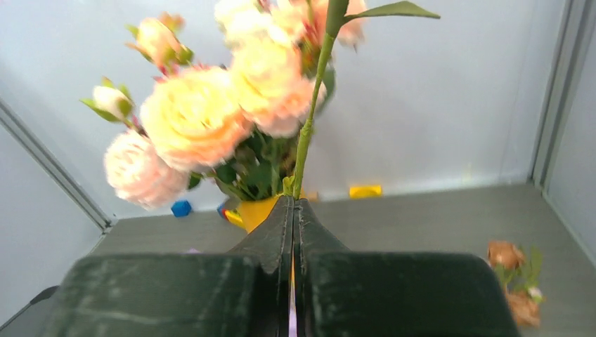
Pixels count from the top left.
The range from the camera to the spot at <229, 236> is 74.6 cm.
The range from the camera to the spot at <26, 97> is 73.0 cm.
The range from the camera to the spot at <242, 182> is 37.1 cm.
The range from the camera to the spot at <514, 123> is 60.1 cm.
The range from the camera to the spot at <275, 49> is 22.0 cm.
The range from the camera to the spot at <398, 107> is 61.5 cm.
